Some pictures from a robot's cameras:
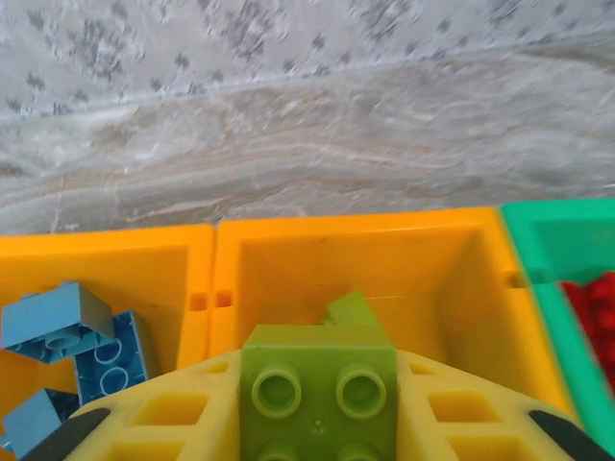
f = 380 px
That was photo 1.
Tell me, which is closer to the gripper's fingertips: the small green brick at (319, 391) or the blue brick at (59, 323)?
The small green brick
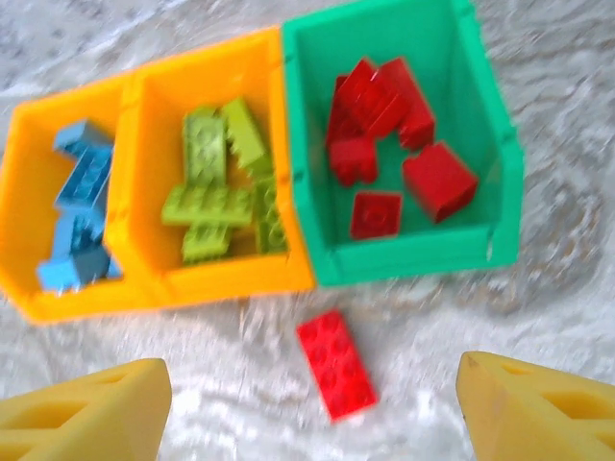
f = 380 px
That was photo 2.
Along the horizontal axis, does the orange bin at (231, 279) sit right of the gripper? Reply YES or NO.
NO
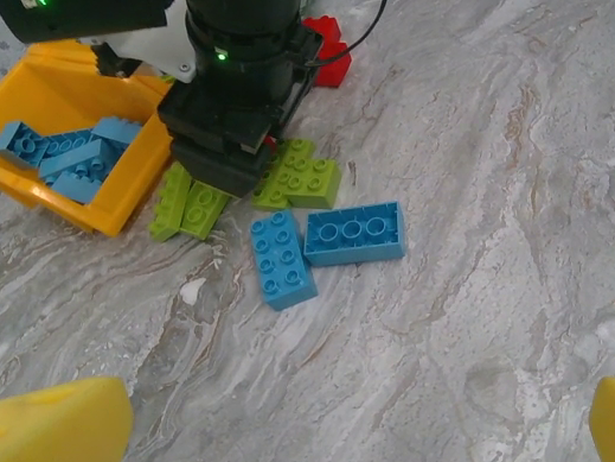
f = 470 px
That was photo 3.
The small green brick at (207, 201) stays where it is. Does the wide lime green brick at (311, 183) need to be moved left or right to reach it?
Left
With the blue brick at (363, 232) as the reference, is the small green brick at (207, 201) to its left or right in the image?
Left
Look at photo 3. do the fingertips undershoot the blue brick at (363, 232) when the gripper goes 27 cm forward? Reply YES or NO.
NO
